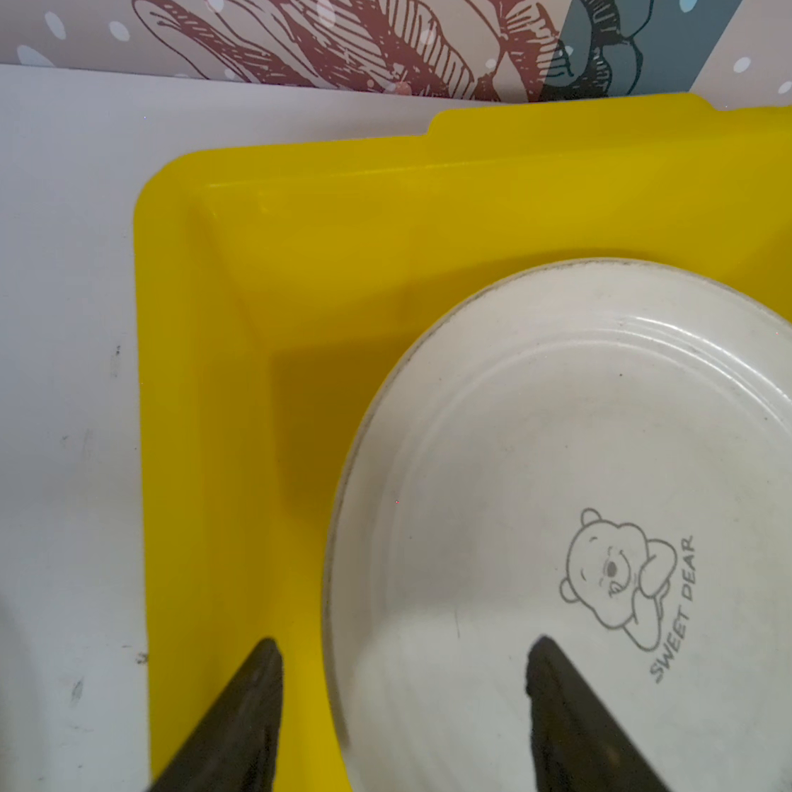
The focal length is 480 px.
Query: how far is the thin-rimmed white plate at (628,478) in front of gripper along the direction its pointing
[millimeters]
Result: Approx. 77 millimetres.
Query: How far forward of the tool tip is the yellow bin at (308,250), along the tool axis? [millimeters]
Result: 94 millimetres in the pointing direction.
Query: In camera terms, does the TCP go up or down to point at the yellow bin at (308,250)?
Result: I'd say up.
Query: pointing line of jaws within 50 millimetres of the thin-rimmed white plate at (628,478)
(Y/N)
Result: N.
Query: For the yellow bin at (308,250), what's the left/right correction for the gripper? [millimeters]
Result: My estimate is 28 millimetres to the left.
